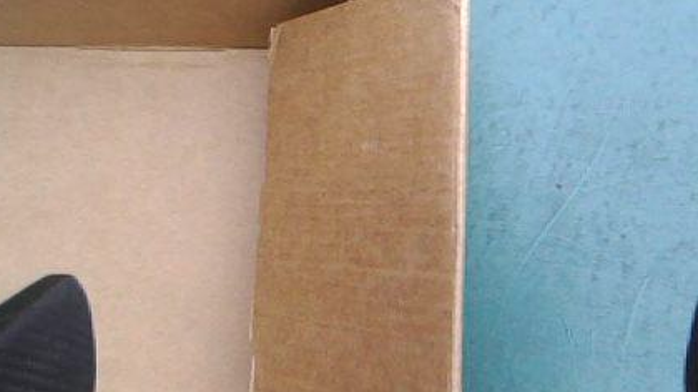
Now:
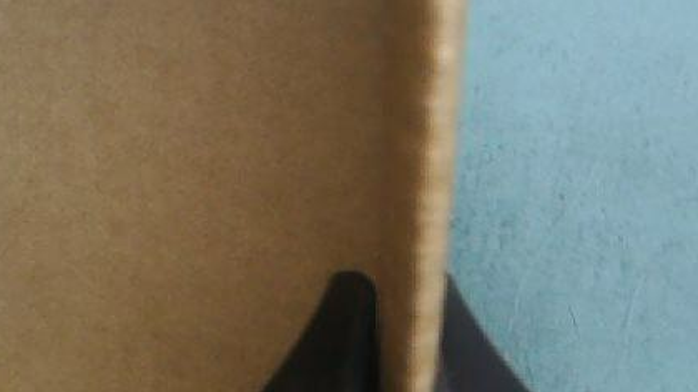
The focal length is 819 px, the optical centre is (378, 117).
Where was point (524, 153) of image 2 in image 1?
[518, 133]
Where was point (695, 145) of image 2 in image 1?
out of view
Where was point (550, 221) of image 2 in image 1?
[544, 212]
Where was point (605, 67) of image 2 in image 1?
[618, 32]
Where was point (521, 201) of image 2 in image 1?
[511, 188]
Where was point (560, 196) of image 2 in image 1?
[557, 184]
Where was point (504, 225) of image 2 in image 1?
[491, 215]
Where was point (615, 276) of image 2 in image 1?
[615, 276]
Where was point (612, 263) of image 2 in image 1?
[612, 261]
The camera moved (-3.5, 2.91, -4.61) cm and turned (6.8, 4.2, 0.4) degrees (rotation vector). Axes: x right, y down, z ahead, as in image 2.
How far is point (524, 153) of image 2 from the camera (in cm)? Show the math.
Match in image 1: (518, 133)
Lens distortion: small
Corrected for the turn = (518, 133) rotated by (-6.8, -4.2, -0.4) degrees = (458, 230)
Shift in y = 230 - 153 = 77 px
Pixels from centre = 230 - 117 = 113 px
Depth = (focal length * move down - pixels from centre * move ahead) / shift = (819 * 2.91 - 113 * (-4.61)) / 77 = (2383.29 - (-520.93)) / 77 = 2904.22 / 77 = 37.7 cm
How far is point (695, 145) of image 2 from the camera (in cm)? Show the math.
Match in image 1: out of view, so can't triangulate
Depth ~ 38.2 cm
